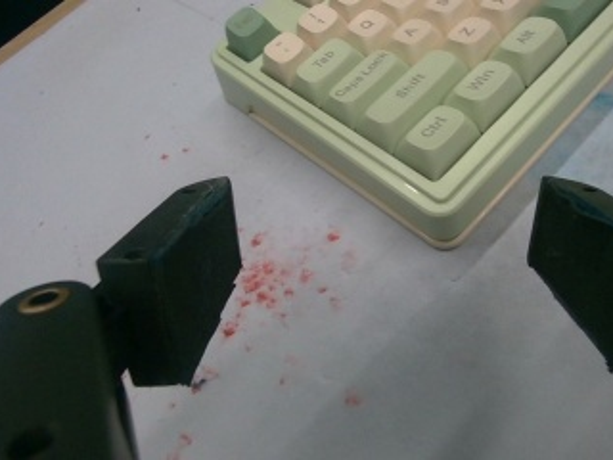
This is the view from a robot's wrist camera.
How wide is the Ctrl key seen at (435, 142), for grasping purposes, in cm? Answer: about 2.2 cm
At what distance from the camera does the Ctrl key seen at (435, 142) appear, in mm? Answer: about 127 mm
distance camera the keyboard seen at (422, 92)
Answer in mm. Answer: about 137 mm
